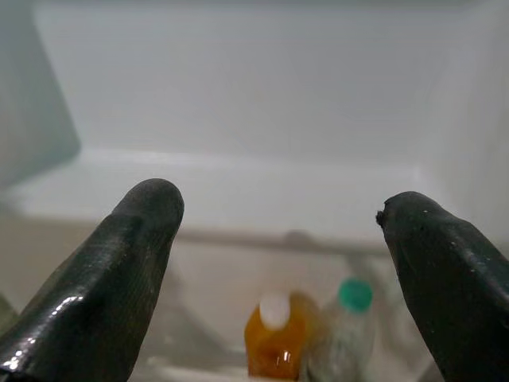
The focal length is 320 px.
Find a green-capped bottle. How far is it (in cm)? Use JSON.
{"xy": [346, 329], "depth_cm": 29.5}
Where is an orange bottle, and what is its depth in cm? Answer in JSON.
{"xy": [274, 334], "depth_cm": 30.2}
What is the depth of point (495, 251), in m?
0.066
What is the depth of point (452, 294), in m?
0.068
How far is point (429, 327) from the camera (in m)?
0.076
